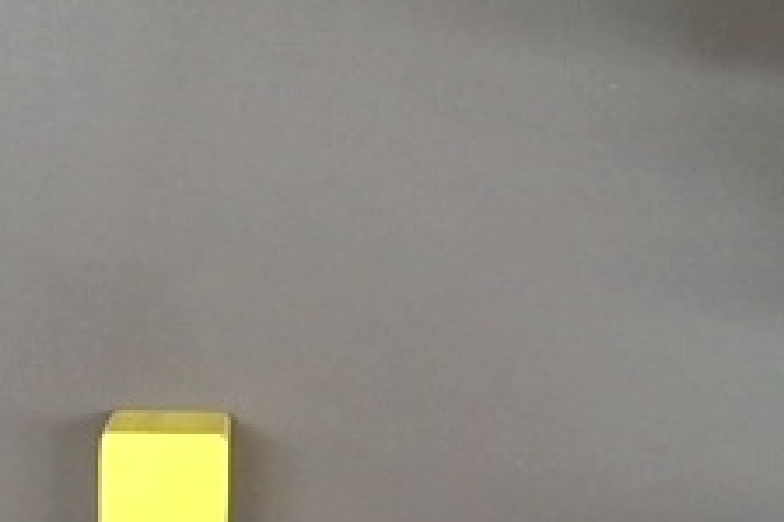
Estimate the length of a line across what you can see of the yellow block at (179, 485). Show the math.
Actual size ≈ 5.3 cm
Edge pixels: (96, 485), (232, 485)
Size in the image = 232 − 96 = 136 px
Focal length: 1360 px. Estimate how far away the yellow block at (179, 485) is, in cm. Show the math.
Distance from the camera = focal length × actual size / size in the image = 1360 × 5.3 / 136 = 53.0 cm
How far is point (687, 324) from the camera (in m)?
0.56
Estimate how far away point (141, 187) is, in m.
0.56
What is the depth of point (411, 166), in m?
0.56
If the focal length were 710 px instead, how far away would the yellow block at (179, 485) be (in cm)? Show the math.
Distance from the camera = focal length × actual size / size in the image = 710 × 5.3 / 136 = 27.7 cm
